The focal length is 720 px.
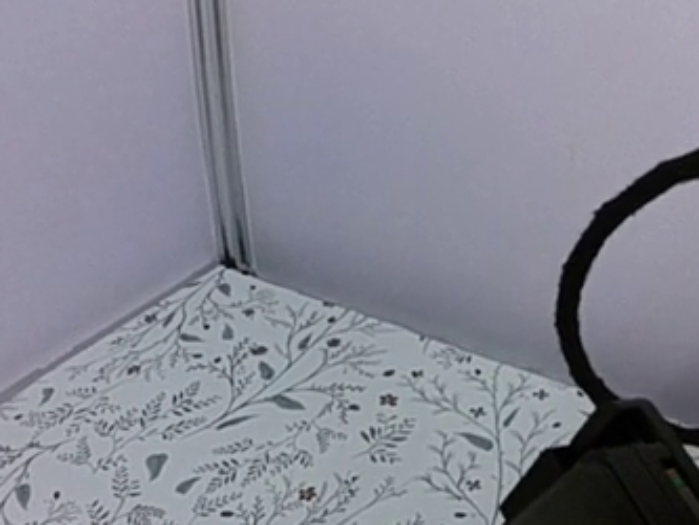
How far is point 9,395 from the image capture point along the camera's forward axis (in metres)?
0.656

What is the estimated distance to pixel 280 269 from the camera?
89.5 centimetres

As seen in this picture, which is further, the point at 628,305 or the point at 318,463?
the point at 628,305

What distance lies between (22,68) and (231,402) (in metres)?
0.372

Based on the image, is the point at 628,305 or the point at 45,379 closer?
the point at 628,305

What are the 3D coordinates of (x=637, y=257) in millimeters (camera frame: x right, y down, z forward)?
(255, -7, 601)

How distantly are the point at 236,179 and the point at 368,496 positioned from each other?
18.46 inches

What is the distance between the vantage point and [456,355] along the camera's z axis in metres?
0.674

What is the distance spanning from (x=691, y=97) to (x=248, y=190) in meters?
0.533

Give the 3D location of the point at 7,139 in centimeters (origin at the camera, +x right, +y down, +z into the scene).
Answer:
(-32.8, -11.9, 63.0)

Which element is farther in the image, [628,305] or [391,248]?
[391,248]

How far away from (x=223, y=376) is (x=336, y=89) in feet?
1.020

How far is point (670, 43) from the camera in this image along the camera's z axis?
0.510m

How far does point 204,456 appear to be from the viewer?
1.868ft

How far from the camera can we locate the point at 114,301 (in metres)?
0.778

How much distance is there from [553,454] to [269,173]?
0.705 metres

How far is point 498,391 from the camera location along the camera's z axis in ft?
2.038

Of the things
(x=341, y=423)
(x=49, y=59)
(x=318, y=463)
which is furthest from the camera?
(x=49, y=59)

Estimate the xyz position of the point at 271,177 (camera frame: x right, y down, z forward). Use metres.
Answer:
(-0.092, -0.099, 0.837)

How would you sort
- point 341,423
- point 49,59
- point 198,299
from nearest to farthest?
point 341,423 < point 49,59 < point 198,299

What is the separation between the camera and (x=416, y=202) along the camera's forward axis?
72.6 cm

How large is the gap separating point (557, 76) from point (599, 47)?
47mm

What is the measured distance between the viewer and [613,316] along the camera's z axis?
2.099 ft
